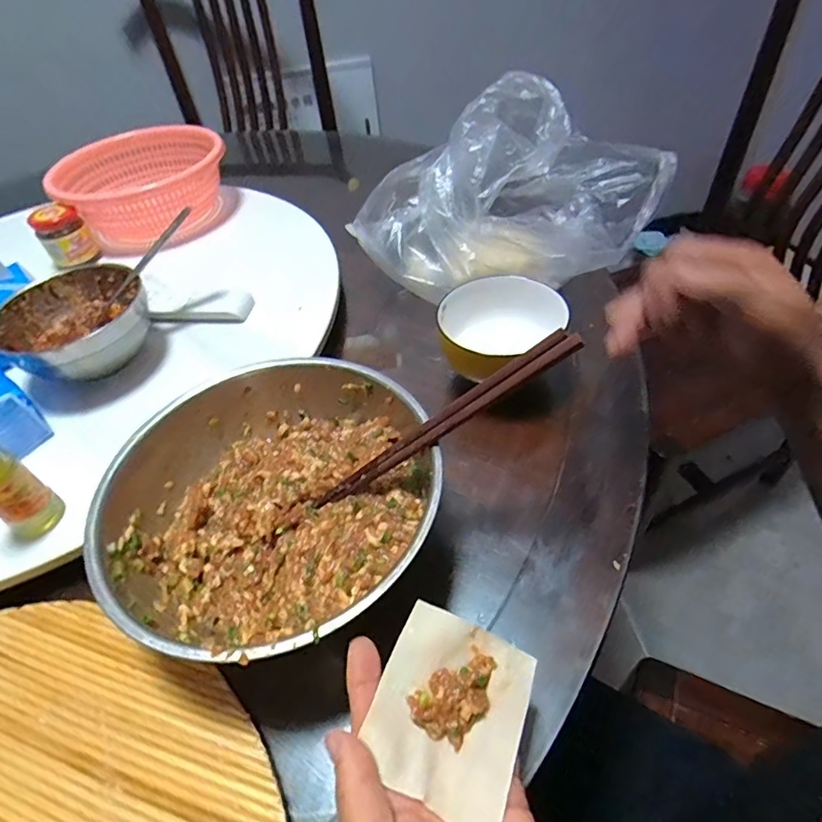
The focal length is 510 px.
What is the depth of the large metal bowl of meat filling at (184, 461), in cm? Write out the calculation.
Opposite edges: (89, 511), (438, 511)
Actual size ≈ 24.5 cm
Apparent size = 438 - 89 = 349 px
Depth = focal length * actual size / apparent size = 510 * 24.5 / 349 = 35.8 cm
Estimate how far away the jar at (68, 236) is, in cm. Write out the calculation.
Opposite edges: (44, 204), (83, 264)
Actual size ≈ 9.0 cm
Apparent size = sqrt((83 - 44)^2 + (264 - 204)^2) = 72 px
Depth = focal length * actual size / apparent size = 510 * 9.0 / 72 = 63.8 cm
